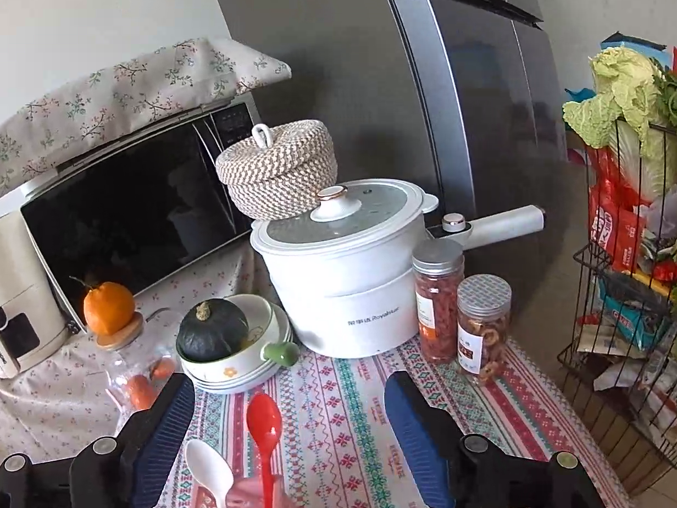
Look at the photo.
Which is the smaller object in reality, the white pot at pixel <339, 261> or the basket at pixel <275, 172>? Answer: The basket.
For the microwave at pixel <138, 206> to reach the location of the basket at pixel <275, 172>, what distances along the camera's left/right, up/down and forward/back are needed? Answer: Right by 0.237 meters, up by 0.000 meters, back by 0.129 meters.
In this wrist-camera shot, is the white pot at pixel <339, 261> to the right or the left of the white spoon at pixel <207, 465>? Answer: Right.
